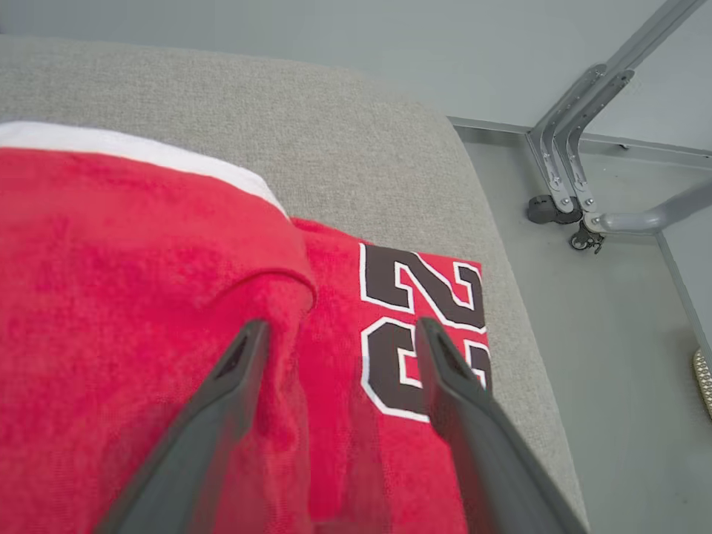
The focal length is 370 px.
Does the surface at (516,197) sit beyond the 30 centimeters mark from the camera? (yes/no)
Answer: Yes.
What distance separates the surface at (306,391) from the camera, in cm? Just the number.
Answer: 12.6
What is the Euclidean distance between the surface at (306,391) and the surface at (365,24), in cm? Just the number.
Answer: 57.9
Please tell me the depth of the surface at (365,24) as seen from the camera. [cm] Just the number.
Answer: 55.1
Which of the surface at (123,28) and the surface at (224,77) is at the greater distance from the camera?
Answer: surface at (123,28)
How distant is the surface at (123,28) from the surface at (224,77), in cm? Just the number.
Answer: 38.5
